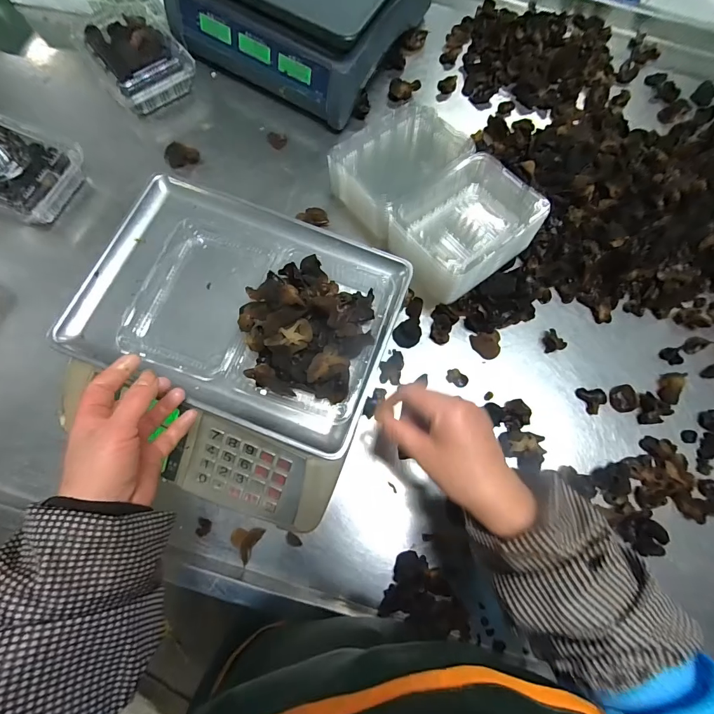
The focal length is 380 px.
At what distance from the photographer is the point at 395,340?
1.755 feet

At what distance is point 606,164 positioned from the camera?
0.566 m

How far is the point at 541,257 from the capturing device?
557 mm

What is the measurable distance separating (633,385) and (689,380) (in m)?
0.083

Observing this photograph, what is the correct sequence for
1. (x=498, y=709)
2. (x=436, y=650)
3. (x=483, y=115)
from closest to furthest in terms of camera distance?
(x=498, y=709) → (x=436, y=650) → (x=483, y=115)

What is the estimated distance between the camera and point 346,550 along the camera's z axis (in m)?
0.466

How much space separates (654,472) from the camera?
47.8 centimetres

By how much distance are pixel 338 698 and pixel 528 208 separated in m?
0.537

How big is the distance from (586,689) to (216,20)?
892 millimetres

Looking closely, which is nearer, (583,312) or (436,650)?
(436,650)

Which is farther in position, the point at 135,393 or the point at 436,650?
the point at 135,393

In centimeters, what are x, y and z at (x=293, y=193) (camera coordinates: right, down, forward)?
(-9.9, -25.6, 58.7)

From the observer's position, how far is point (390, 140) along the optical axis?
1.849 feet

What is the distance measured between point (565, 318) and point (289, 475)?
1.472 feet

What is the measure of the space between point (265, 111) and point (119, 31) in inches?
9.87

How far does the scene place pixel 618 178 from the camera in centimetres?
56.8

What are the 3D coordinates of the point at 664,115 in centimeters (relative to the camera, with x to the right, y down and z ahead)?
(51.3, -40.3, 62.5)

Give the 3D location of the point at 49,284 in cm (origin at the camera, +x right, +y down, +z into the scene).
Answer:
(-43.8, -10.3, 53.5)

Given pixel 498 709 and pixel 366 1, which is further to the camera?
pixel 366 1

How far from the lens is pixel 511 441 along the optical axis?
0.493 m

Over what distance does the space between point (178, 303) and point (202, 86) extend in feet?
1.551

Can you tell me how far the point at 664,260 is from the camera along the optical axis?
1.806ft

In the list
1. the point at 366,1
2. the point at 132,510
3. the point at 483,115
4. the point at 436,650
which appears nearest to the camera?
the point at 436,650
